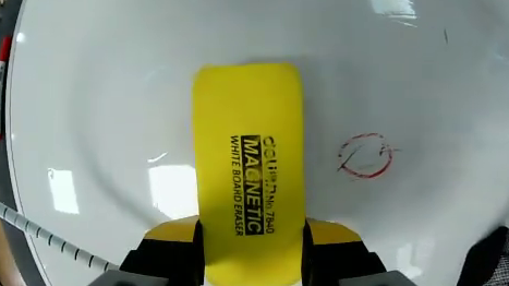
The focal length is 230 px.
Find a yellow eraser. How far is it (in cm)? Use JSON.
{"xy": [245, 105], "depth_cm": 9.2}
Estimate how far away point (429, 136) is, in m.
0.122
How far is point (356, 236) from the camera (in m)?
0.078
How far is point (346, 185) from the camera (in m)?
0.126
